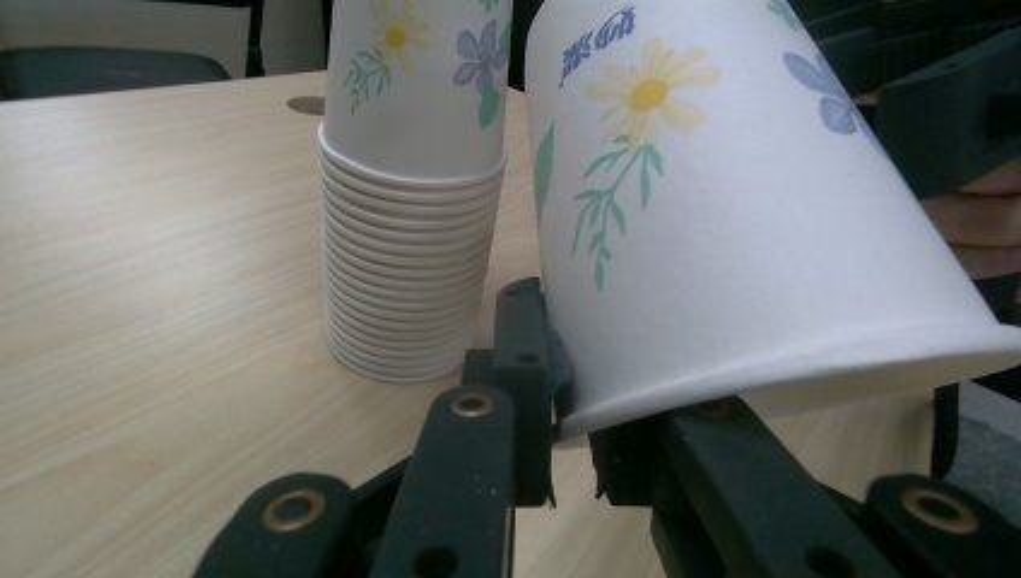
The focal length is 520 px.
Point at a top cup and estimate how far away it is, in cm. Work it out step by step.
Position in the image: (415, 78)
Edge pixels: (328, 89), (504, 89)
Size in the image = 504 - 328 = 176 px
Actual size ≈ 5.9 cm
Distance = focal length · actual size / size in the image = 520 · 5.9 / 176 = 17.4 cm
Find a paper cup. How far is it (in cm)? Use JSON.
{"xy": [752, 273], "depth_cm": 7.0}
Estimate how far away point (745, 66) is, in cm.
8.0
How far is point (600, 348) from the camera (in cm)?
8.3
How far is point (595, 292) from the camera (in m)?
0.09
